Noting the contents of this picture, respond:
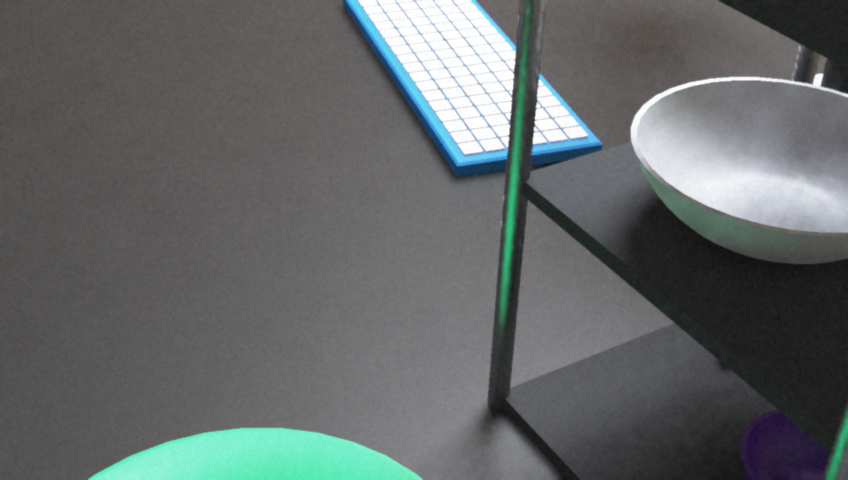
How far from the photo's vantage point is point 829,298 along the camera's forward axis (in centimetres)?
56.1

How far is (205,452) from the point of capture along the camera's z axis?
0.68 meters

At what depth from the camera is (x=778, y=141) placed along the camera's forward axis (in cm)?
65.1

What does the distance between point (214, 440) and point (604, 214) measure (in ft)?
0.85

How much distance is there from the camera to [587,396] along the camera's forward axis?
0.74m

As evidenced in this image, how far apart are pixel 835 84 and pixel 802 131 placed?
364 mm

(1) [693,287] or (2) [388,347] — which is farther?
(2) [388,347]

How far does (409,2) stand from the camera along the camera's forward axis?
1210 millimetres

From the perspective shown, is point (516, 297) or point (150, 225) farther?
point (150, 225)

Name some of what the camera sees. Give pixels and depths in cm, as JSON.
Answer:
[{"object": "keyboard", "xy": [464, 82], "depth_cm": 106.5}]

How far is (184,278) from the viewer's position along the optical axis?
2.756 feet

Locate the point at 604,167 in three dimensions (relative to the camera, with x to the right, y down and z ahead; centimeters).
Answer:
(10.1, -4.0, 65.5)

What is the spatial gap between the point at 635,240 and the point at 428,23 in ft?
2.03

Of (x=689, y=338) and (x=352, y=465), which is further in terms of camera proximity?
(x=689, y=338)

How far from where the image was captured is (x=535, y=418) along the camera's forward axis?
0.72m

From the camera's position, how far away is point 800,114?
65.0cm

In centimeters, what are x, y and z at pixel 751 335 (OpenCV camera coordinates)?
(15.0, 4.4, 53.7)

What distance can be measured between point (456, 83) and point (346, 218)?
22.3 centimetres
